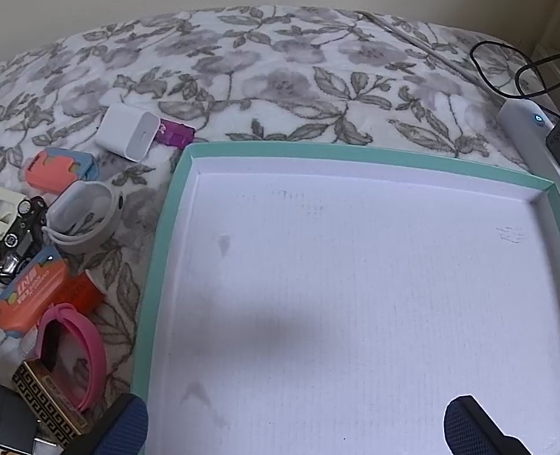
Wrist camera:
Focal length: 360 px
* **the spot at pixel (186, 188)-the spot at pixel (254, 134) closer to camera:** spot at pixel (186, 188)
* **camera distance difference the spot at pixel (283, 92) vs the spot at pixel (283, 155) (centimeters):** 7
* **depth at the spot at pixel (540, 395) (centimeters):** 17
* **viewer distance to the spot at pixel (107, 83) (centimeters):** 35
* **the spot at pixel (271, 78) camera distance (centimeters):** 33
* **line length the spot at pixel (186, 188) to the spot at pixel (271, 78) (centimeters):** 16
